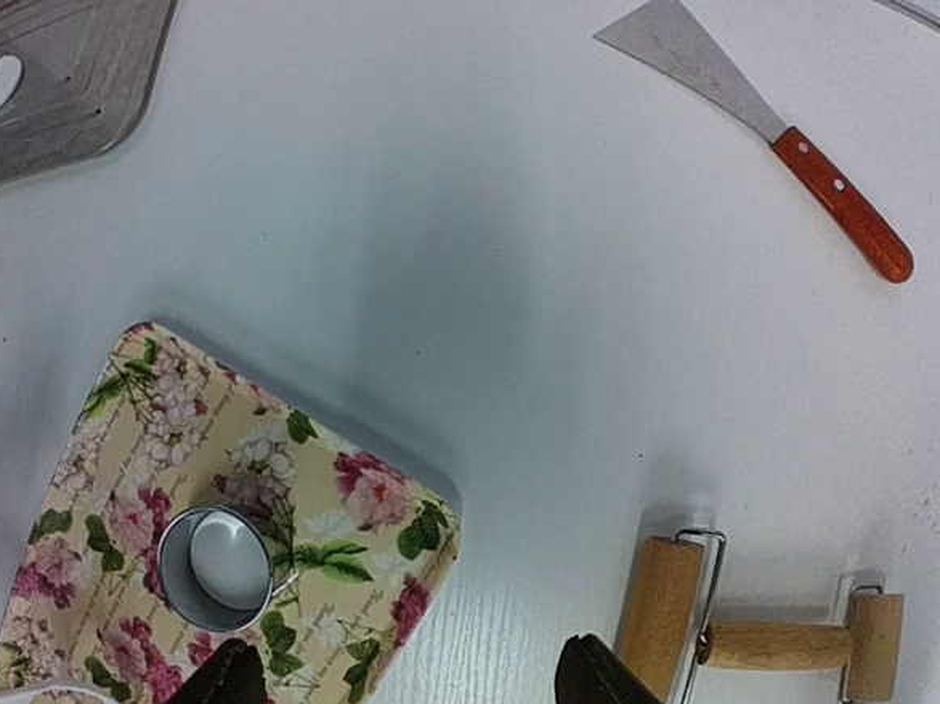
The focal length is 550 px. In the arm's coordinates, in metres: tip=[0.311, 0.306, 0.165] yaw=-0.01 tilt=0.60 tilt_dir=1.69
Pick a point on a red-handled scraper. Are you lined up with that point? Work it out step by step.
Red-handled scraper: pixel (660, 32)
Spot straight below the gripper: (450, 541)
Gap right in the image ≈ 0.143 m
Gap up in the image ≈ 0.301 m
Image right, in the arm's axes = (cos(yaw), sin(yaw)) = (cos(-0.01), sin(-0.01)) = (1.000, -0.010)
Image up, in the arm's axes = (-sin(yaw), cos(yaw)) = (0.010, 1.000)
Move = gap right × image right + gap up × image up = 0.143 × (1.000, -0.010) + 0.301 × (0.010, 1.000) = (0.146, 0.300) m
Goal = tip + move = (0.311, 0.306) + (0.146, 0.300) = (0.457, 0.606) m
Length of the move = √(0.146² + 0.300²) = 0.334 m
Lined up (within 0.02 m)? 0.334 ≥ 0.02, so no
